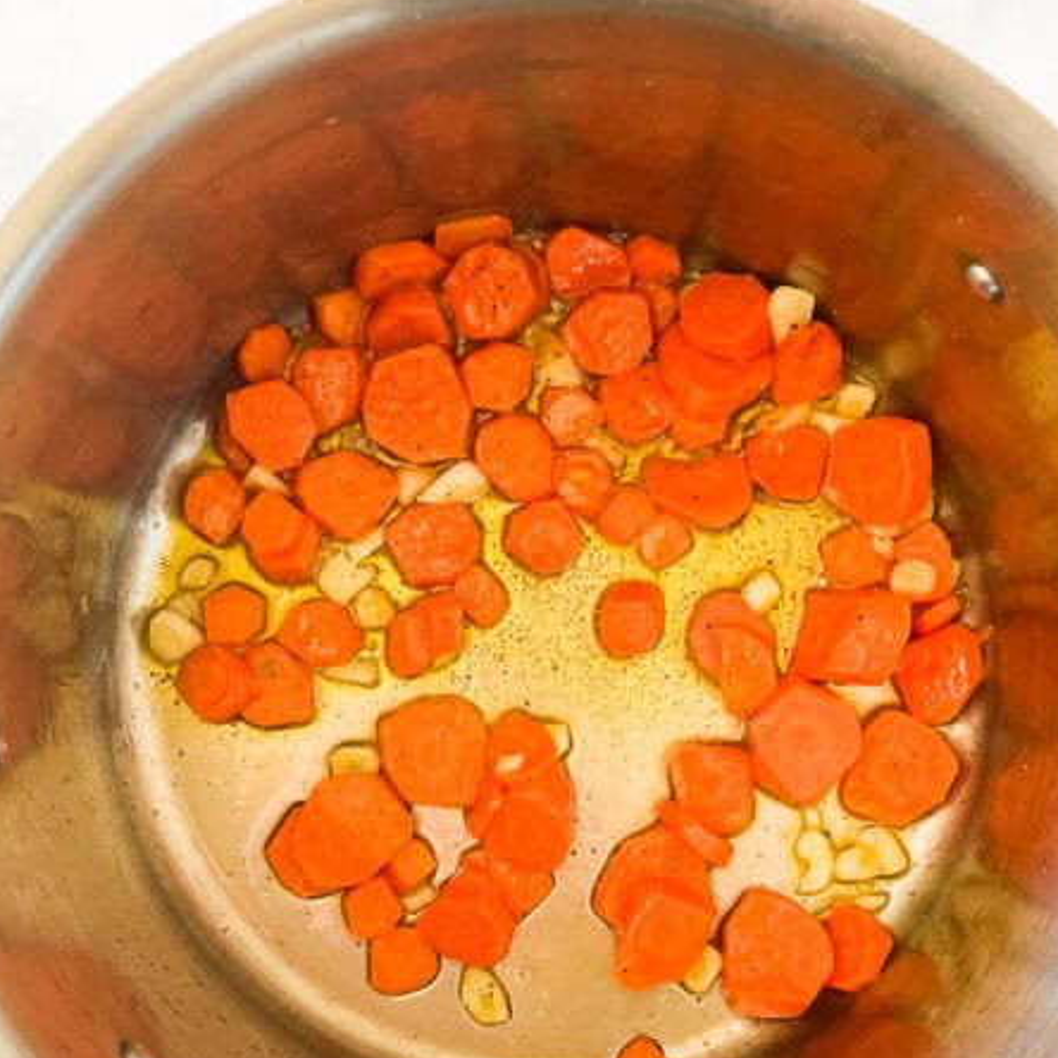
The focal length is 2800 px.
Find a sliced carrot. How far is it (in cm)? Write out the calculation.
Position in the image: (773, 956)
Edge pixels: (763, 887), (780, 1021)
Span in pixels = √((780 − 763)² + (1021 − 887)²) = 135 px
Actual span ≈ 3.0 cm
Distance = focal length × actual span ÷ span in pixels = 2800 × 3.0 ÷ 135 = 62.2 cm
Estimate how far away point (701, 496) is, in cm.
62.3
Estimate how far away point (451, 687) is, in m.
0.631
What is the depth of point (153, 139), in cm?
51.4
